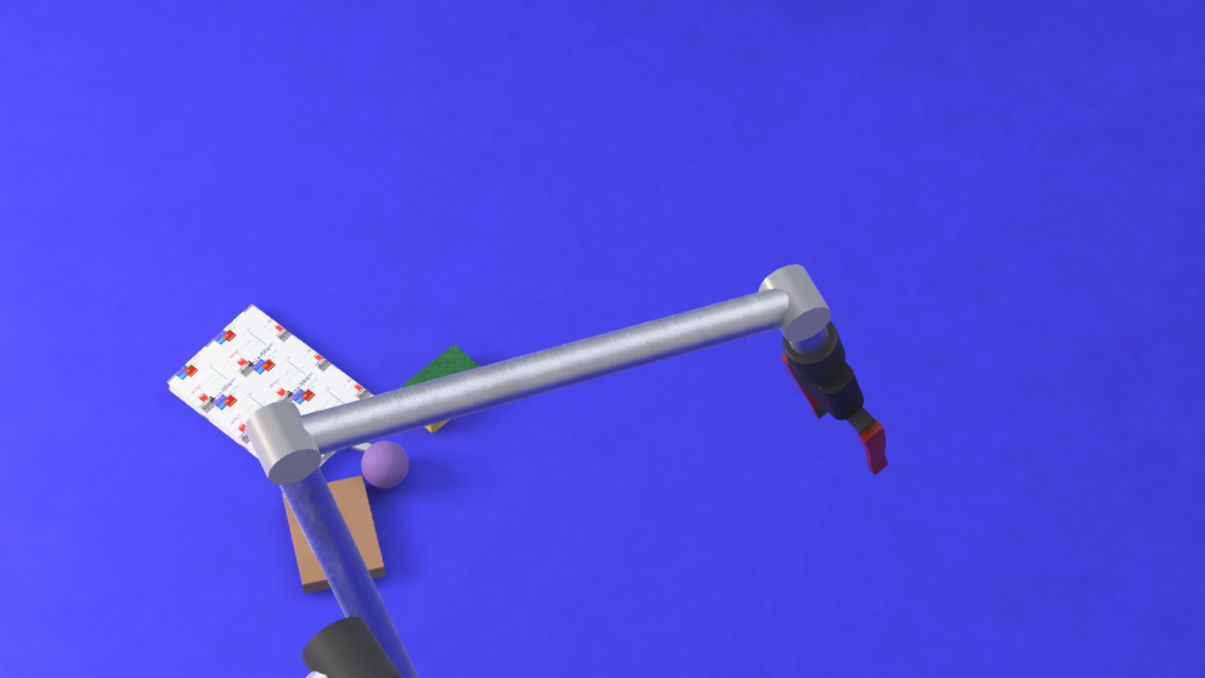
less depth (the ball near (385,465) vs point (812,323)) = Point (812,323)
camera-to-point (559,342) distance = 3.9 m
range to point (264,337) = 3.9 m
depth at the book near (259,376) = 3.9 m
